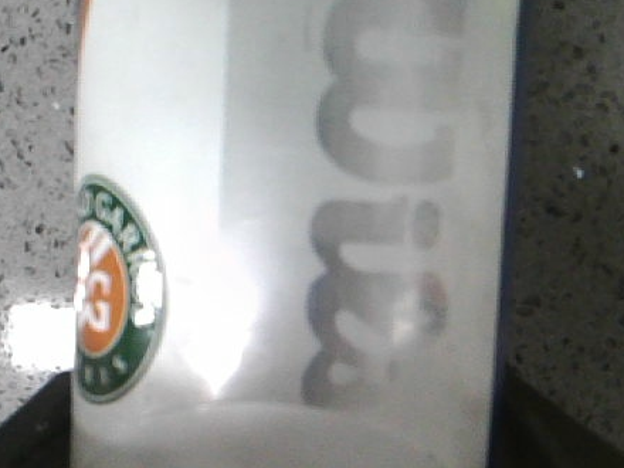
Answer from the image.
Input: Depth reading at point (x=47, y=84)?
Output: 6.3 inches
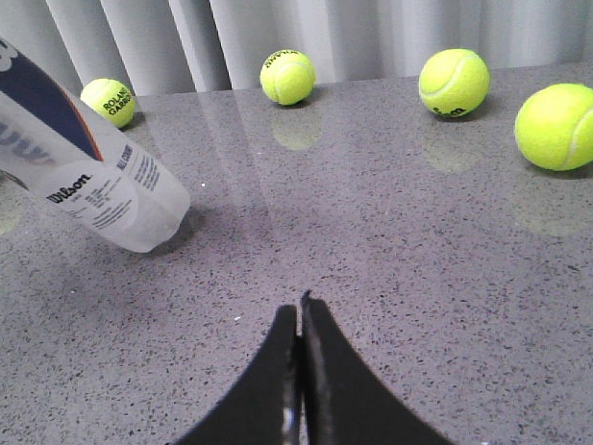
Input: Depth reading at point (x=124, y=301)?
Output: 13.7 inches
